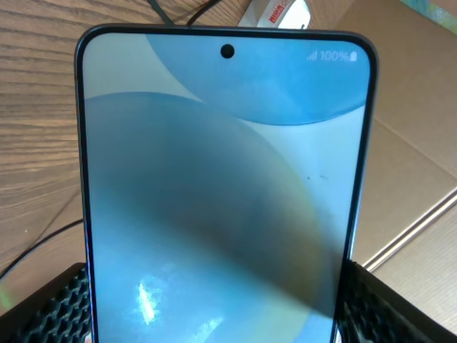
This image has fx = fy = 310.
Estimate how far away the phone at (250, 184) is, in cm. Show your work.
Actual size ≈ 7.4 cm
Edge pixels: (82, 184), (361, 184)
Apparent size = 361 - 82 = 279 px
Distance from the camera = focal length * actual size / apparent size = 310 * 7.4 / 279 = 8.2 cm
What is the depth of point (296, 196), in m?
0.08
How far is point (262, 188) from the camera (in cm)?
8.3
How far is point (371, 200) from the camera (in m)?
0.75
